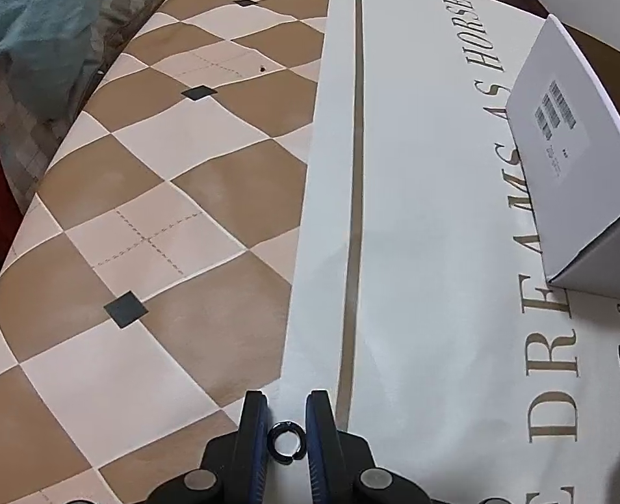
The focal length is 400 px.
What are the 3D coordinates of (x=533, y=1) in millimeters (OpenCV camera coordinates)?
(973, -1111, 1275)

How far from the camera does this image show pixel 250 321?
0.14 m

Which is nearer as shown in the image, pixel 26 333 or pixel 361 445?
pixel 361 445

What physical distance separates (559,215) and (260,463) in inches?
6.06

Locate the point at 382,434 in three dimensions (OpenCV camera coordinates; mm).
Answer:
(25, 60, 122)

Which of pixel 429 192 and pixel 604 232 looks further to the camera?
pixel 429 192

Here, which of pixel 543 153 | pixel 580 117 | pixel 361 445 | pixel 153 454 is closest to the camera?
pixel 361 445

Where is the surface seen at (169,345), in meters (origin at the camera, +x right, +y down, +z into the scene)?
(-0.049, 0.032, 0.132)

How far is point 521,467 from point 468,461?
2.4cm

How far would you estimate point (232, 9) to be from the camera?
0.25 metres

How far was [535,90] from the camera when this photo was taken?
0.17 m

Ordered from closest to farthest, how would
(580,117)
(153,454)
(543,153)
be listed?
(153,454)
(580,117)
(543,153)

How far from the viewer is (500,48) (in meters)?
0.25

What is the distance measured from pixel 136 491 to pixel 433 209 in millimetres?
161

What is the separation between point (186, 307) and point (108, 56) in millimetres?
304

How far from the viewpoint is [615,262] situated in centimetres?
12.8

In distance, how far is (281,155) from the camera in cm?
17.7

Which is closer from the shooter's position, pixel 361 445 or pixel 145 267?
pixel 361 445

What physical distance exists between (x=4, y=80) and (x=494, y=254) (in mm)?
342

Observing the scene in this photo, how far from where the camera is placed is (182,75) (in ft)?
0.67

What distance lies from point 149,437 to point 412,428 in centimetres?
9.0

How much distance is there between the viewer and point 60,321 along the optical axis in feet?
0.43

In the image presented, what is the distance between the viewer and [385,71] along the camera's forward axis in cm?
21.7
